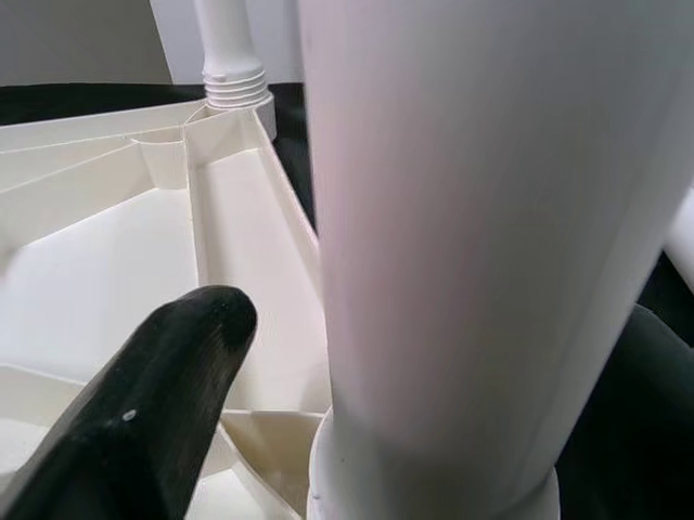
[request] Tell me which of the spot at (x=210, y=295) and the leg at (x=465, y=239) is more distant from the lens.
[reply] the spot at (x=210, y=295)
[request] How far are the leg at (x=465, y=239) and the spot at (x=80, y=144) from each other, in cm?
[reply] 35.4cm
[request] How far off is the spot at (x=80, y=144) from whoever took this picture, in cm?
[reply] 32.0cm
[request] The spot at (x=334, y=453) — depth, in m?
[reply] 0.077m
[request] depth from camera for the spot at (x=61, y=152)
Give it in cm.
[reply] 31.6cm
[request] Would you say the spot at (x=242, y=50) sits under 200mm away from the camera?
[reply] no
